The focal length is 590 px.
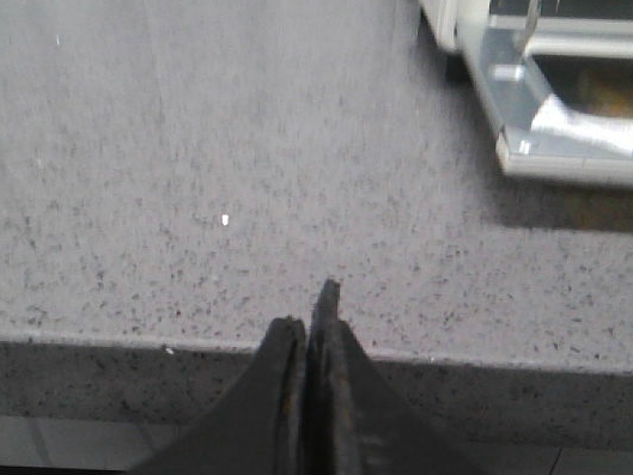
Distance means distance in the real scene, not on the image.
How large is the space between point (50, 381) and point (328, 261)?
0.330 ft

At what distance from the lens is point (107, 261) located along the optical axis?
214 mm

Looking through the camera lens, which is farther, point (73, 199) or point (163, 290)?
point (73, 199)

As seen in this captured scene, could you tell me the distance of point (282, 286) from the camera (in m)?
0.20

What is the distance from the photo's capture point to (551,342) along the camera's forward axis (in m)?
0.19

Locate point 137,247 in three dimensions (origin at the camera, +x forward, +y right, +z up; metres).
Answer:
(0.222, -0.068, -0.004)

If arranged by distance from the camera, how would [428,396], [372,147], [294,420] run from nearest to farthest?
[294,420] → [428,396] → [372,147]

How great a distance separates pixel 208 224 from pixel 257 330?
0.06 metres

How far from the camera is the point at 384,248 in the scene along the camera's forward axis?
22.6cm

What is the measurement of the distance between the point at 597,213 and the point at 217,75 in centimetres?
23.9

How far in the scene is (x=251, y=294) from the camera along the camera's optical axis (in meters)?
0.20

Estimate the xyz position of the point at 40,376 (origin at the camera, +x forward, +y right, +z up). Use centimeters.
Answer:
(18.9, -8.8, -4.4)

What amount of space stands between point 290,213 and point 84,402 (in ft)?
0.34

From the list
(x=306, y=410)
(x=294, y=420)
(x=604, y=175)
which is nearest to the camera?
(x=294, y=420)

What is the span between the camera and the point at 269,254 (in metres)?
0.22

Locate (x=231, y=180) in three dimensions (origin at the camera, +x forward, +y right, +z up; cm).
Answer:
(26.5, -3.8, 2.6)

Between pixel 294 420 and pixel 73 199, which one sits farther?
pixel 73 199

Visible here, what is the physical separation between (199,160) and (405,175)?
0.320ft

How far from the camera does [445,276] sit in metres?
0.21

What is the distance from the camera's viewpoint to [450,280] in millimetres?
210

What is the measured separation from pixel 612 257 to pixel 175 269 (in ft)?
0.54

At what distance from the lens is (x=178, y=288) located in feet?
0.67

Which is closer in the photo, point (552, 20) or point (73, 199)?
point (73, 199)
